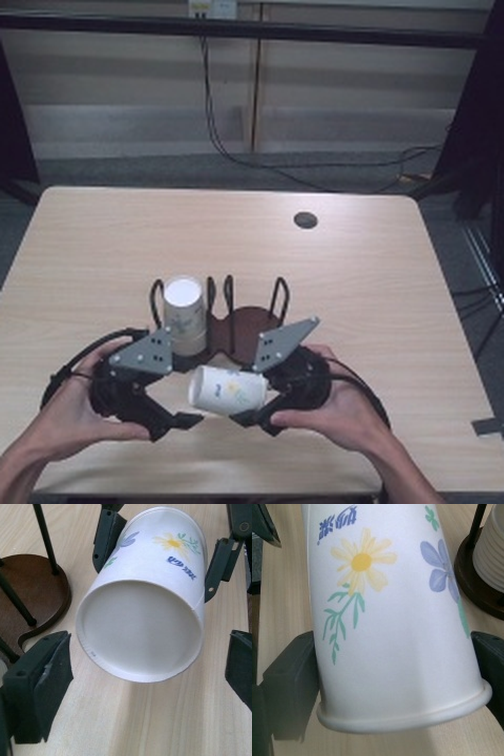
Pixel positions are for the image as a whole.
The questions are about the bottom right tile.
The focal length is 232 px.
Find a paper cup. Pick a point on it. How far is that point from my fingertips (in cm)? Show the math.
Where the fingertips would meet: pixel (393, 645), depth: about 11.2 cm
Paper cup: pixel (389, 610), depth: about 5.6 cm
Ahead = object depth - fingertip depth = 5.6 - 11.2 = -5.6 cm
Right of the fingertips: about -0.5 cm
Down from the fingertips: about -1.1 cm
Straight-line distance = sqrt(ahead^2 + right^2 + down^2) = sqrt((-5.6)^2 + (-0.5)^2 + (-1.1)^2) = 5.7 cm
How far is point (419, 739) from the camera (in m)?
0.154
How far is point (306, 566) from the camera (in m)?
0.227
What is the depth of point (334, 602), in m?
0.062
